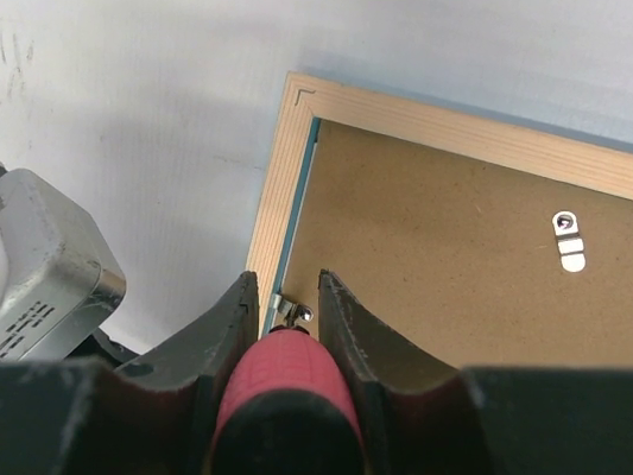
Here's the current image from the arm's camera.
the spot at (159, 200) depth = 236mm.
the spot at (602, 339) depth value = 182mm.
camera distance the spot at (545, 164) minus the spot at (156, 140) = -64mm.
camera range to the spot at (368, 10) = 185mm.
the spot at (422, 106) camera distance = 171mm.
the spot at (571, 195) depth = 172mm.
